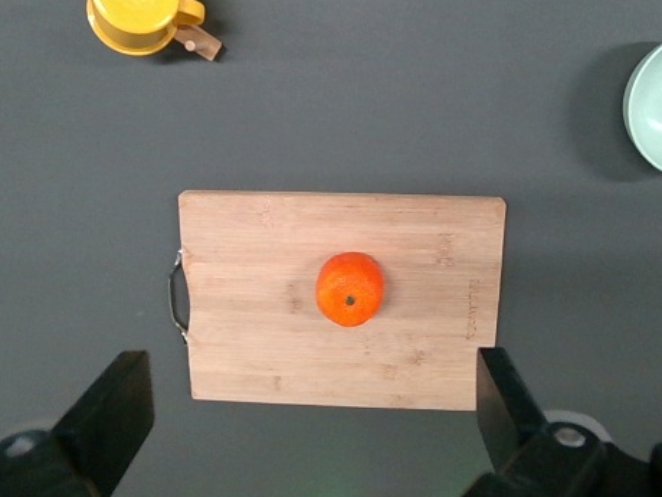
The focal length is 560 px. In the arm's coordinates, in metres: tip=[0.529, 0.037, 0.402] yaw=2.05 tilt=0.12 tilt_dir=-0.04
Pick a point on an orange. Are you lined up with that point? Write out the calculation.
Orange: pixel (350, 288)
Going straight down, the gripper lands at: (365, 157)
Gap right in the picture ≈ -0.014 m
Gap up in the picture ≈ -0.113 m
Picture right, in the arm's axes = (cos(yaw), sin(yaw)) = (cos(2.05), sin(2.05)) = (-0.461, 0.887)
Picture up, in the arm's axes = (-sin(yaw), cos(yaw)) = (-0.887, -0.461)
Move = gap right × picture right + gap up × picture up = -0.014 × (-0.461, 0.887) + (-0.113) × (-0.887, -0.461) = (0.107, 0.040) m
Target = tip + move = (0.529, 0.037) + (0.107, 0.040) = (0.636, 0.077) m
Length of the move = √(0.107² + 0.040²) = 0.114 m
Lined up (within 0.02 m)? 0.114 ≥ 0.02, so no
